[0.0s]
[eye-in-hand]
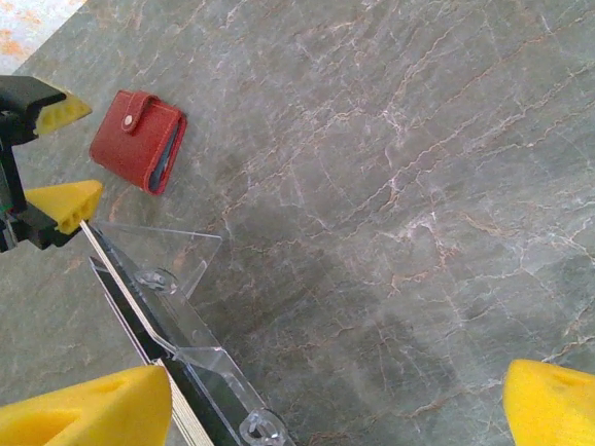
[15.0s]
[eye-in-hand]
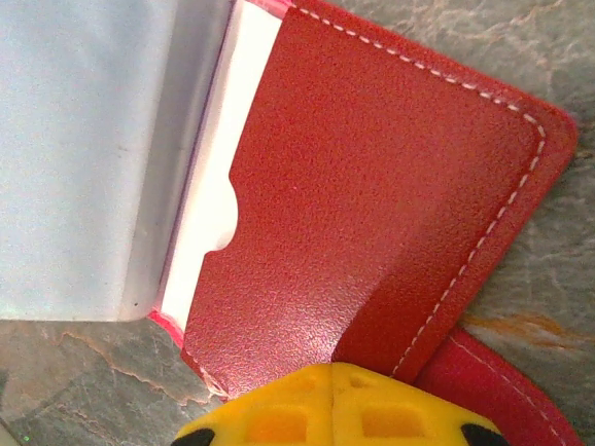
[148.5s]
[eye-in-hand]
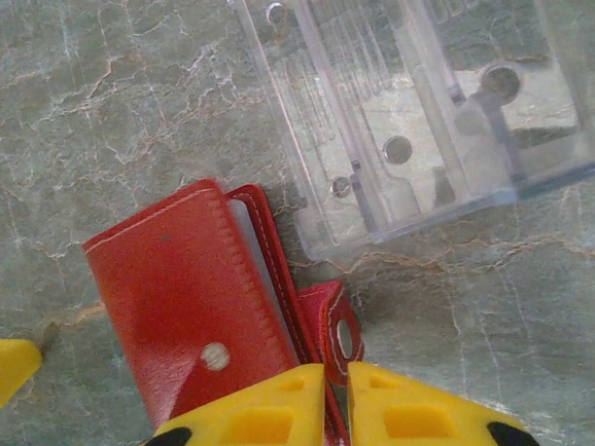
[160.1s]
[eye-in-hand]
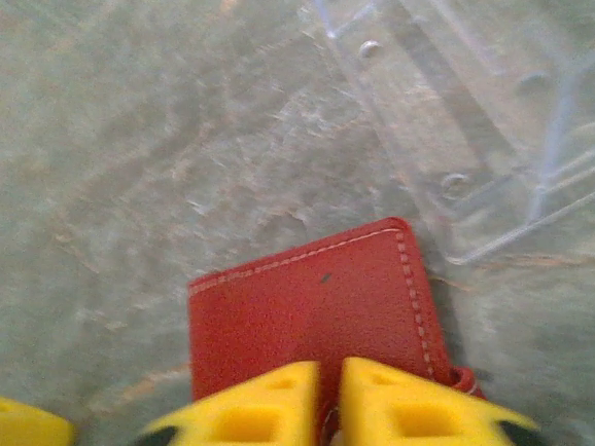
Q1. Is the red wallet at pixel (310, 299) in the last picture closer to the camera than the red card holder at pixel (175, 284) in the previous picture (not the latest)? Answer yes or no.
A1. yes

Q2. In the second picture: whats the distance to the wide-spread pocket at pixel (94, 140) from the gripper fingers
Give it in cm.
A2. 7.9 cm

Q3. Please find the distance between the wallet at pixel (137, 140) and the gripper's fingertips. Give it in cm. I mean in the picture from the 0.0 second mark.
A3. 33.6 cm

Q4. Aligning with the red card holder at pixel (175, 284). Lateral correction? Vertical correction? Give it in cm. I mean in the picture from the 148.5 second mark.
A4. left by 5.0 cm; up by 0.2 cm

